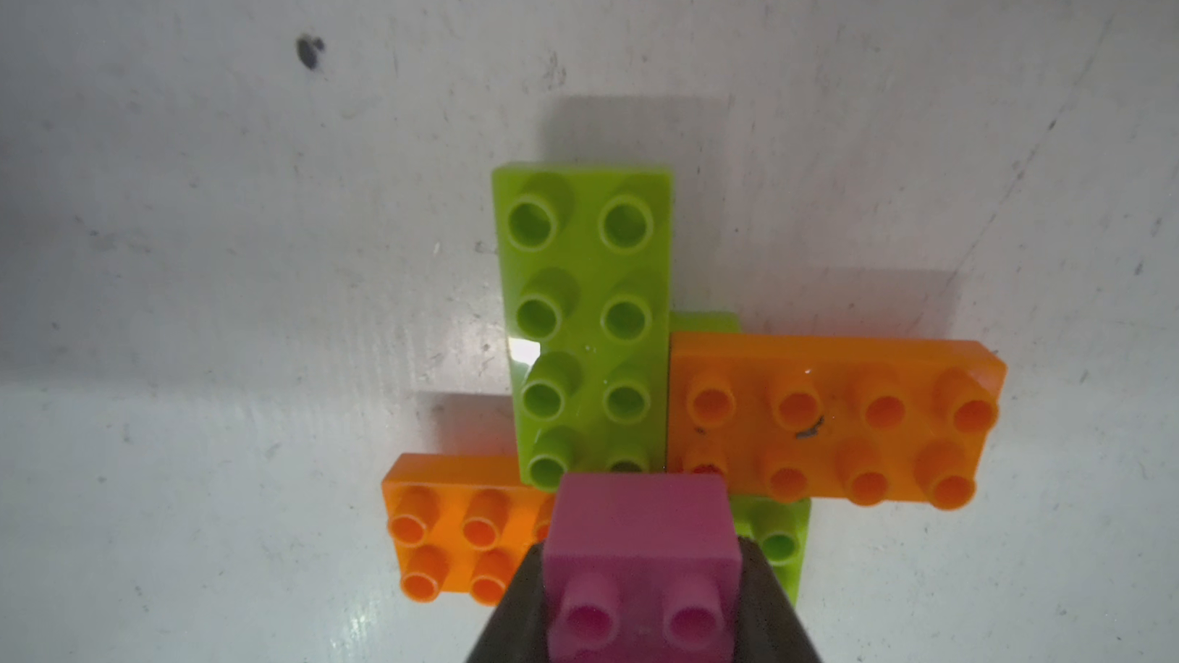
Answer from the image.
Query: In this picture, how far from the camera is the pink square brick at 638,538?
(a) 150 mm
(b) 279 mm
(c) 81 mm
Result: c
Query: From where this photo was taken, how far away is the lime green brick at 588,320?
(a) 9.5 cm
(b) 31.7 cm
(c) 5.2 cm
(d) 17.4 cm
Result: a
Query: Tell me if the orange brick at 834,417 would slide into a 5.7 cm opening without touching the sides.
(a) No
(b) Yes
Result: b
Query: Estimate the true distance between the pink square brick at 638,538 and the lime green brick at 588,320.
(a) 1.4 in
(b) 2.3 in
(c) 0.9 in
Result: a
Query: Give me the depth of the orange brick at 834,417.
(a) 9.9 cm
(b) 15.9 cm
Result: a
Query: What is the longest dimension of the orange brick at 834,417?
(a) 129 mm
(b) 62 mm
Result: b
